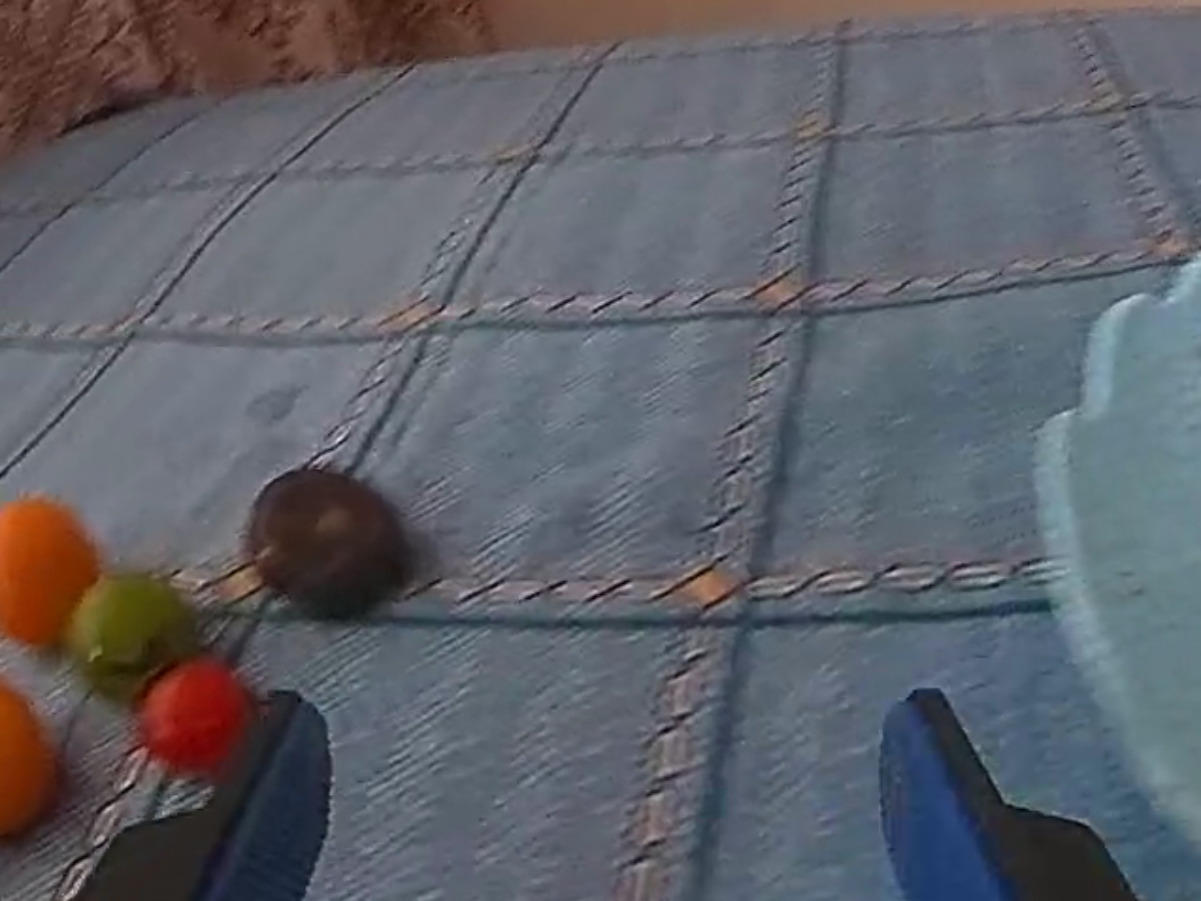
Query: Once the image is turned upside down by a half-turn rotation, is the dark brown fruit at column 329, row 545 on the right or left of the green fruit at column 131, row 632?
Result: left
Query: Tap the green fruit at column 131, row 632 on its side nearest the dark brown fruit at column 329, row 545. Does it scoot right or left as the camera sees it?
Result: left
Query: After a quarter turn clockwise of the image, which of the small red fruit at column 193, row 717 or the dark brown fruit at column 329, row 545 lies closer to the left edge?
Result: the small red fruit
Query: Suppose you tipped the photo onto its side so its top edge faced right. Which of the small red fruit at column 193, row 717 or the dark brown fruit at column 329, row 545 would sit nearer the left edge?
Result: the small red fruit
